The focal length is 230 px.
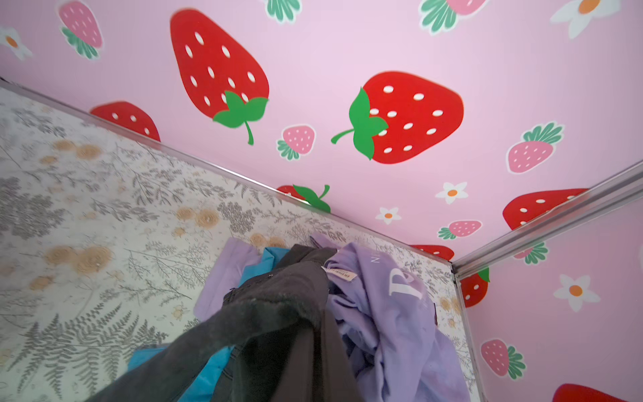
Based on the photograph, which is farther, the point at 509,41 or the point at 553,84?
the point at 553,84

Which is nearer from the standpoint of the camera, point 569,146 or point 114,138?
point 569,146

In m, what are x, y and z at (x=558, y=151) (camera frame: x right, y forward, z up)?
(0.419, 0.390, 0.072)

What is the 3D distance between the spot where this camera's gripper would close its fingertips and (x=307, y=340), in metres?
0.02

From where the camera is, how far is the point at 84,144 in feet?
1.48

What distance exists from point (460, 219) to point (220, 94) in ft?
1.91

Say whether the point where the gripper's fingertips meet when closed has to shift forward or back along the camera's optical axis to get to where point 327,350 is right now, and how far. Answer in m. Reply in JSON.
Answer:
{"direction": "back", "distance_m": 0.024}

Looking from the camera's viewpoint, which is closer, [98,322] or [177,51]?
[98,322]

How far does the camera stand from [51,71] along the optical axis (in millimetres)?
455

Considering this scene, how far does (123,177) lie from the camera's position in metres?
0.44

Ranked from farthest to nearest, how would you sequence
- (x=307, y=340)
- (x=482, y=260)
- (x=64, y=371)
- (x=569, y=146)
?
(x=482, y=260), (x=569, y=146), (x=64, y=371), (x=307, y=340)

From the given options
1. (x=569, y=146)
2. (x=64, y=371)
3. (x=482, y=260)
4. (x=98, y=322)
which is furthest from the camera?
(x=482, y=260)

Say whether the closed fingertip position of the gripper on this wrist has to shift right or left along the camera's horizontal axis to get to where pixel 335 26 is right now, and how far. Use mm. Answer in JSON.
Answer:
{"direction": "right", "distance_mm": 27}

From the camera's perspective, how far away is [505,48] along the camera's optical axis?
30.8 centimetres

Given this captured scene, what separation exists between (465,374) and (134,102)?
0.87 metres

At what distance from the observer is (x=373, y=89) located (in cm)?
37.5

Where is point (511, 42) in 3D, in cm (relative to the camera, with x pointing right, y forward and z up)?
(26.2, 30.3, 19.4)

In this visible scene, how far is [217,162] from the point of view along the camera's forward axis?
554 millimetres

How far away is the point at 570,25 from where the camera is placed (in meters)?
0.28

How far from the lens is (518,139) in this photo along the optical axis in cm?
38.8

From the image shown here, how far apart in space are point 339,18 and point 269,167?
309mm

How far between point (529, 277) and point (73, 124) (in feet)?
3.35

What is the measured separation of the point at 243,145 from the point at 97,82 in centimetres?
30.4

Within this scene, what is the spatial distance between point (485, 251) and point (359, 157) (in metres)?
0.42

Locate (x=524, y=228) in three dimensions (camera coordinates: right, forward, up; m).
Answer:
(0.470, 0.512, -0.069)

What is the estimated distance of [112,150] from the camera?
0.47 metres

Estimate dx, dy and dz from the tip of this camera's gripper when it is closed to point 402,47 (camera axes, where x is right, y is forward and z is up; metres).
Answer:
(0.125, 0.234, 0.254)
